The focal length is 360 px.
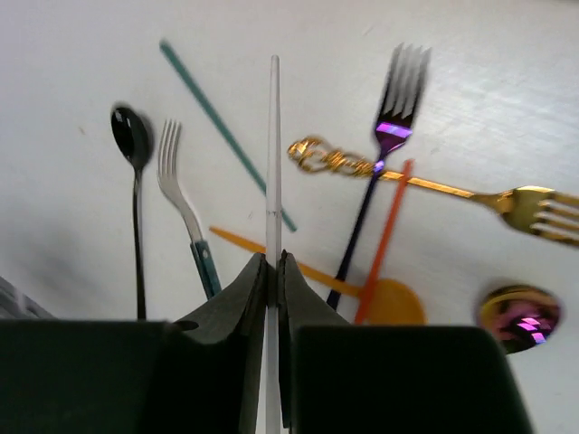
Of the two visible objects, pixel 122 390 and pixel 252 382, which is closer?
pixel 122 390

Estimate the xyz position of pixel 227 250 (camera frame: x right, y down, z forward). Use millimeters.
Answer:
(-51, 23, 289)

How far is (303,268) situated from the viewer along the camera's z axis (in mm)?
263

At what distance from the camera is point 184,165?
11.70 inches

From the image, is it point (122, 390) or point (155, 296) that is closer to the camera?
point (122, 390)

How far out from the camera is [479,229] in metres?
0.216

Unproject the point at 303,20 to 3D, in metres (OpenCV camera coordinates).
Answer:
(0.010, -0.141, 0.245)

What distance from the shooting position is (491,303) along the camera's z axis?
201mm

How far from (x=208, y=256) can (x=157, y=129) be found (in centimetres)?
11.8

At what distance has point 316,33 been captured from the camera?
24.2cm

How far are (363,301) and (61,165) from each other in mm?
325

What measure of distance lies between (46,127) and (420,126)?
36.3cm

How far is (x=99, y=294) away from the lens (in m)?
0.356

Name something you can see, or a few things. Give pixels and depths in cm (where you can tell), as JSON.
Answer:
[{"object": "white table", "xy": [81, 45], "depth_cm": 33.0}, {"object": "thin white chopstick", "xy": [274, 136]}]

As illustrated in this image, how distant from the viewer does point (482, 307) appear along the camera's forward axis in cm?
21.1

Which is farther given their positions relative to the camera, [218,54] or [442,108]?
[218,54]

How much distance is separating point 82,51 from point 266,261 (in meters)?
0.321

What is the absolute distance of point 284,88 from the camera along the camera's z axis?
25.5cm
